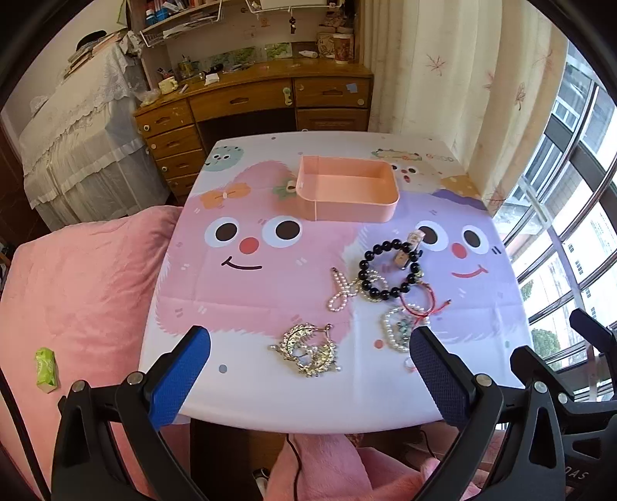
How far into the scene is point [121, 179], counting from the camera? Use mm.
~1013 mm
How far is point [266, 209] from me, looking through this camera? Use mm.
~434 mm
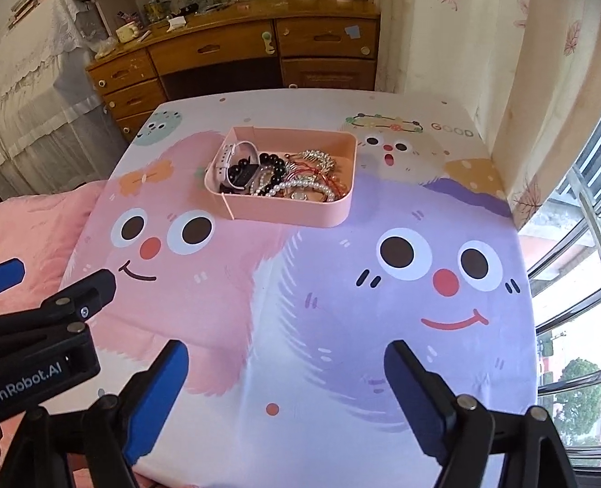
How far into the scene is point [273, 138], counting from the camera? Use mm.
~387 mm
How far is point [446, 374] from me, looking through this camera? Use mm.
~239 mm
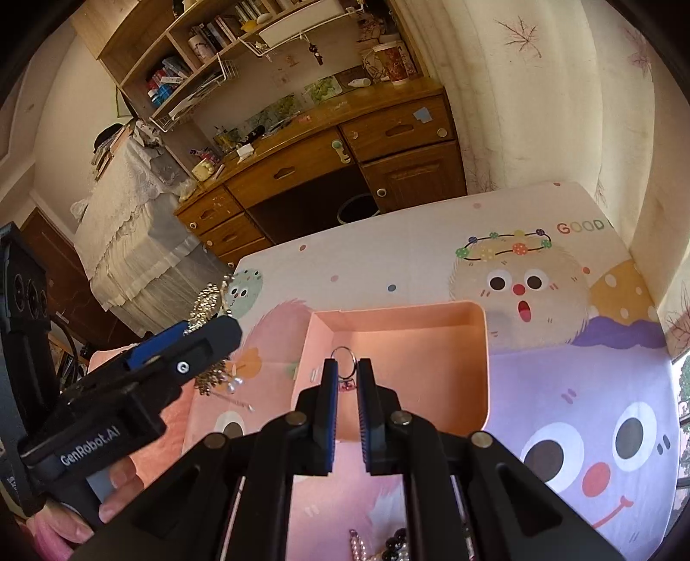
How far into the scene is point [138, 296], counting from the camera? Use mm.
~1343 mm
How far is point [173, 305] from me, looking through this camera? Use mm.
~1418 mm
